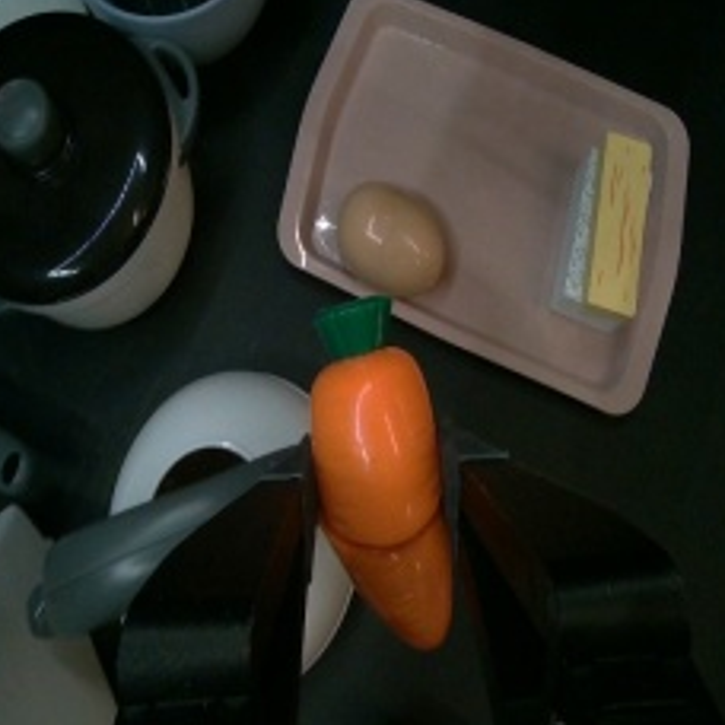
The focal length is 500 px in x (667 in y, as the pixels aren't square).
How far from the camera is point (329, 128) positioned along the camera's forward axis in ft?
1.018

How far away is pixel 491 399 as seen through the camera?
291 millimetres

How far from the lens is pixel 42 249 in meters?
0.213

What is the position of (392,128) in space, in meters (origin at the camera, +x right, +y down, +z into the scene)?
(0.019, -0.111, 0.317)

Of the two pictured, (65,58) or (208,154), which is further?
(208,154)

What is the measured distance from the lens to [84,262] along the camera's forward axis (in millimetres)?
215

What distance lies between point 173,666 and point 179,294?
0.241 meters

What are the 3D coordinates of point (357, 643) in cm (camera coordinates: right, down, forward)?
(-0.2, 10.7, 24.9)

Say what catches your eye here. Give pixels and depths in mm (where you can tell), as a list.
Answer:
- white kettle (211,491)
- carrot (379,491)
- plate (494,160): 312 mm

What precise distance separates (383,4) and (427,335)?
0.165 m

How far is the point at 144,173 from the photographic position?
0.220m

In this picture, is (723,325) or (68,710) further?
(723,325)

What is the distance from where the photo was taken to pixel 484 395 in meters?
0.291

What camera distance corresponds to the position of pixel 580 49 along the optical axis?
12.80 inches

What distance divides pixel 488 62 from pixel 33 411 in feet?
1.037

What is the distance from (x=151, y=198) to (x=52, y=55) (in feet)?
0.217

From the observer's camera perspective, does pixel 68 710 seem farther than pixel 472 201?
No

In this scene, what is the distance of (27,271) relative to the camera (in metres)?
0.212
